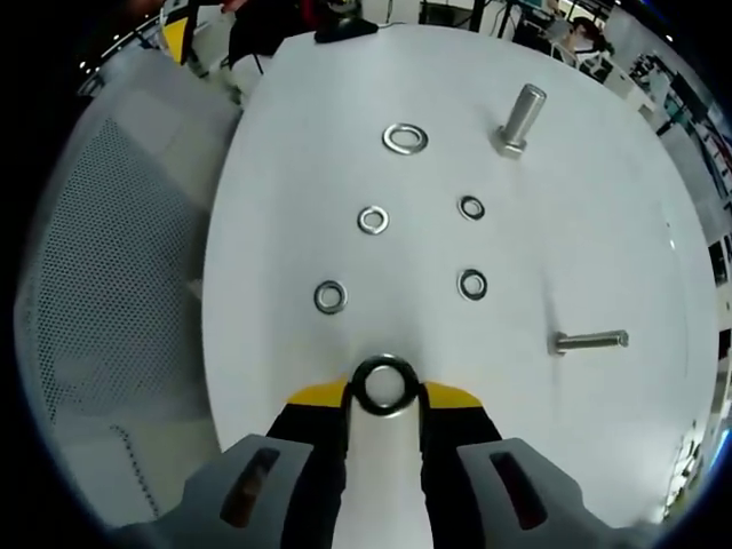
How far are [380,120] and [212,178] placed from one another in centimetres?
15.8

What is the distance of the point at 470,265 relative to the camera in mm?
136

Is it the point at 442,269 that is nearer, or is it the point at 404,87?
the point at 442,269

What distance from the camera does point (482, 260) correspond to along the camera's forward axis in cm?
13.7

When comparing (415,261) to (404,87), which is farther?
(404,87)

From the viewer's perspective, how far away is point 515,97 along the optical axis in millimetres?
189

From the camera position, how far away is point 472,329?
0.126 metres

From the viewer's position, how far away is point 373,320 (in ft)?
0.424

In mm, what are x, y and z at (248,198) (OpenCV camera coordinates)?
(-92, -60, 154)

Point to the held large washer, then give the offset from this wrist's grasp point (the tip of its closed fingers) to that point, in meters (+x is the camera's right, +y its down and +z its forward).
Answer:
(383, 386), offset (0.001, -0.006, -0.006)

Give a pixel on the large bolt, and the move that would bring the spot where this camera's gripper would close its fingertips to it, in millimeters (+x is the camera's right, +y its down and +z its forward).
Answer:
(520, 118), offset (104, -181, -1)

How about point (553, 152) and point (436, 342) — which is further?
point (553, 152)

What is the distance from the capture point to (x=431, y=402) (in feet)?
0.291

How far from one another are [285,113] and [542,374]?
0.969 feet

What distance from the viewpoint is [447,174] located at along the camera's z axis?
0.505ft

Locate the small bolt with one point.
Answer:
(589, 339)

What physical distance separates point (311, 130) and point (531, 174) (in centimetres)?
18.5

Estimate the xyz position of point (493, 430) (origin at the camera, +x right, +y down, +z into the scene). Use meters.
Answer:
(0.041, 0.052, 0.065)

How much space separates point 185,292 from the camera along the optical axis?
143 millimetres

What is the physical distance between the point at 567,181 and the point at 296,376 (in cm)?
26.3
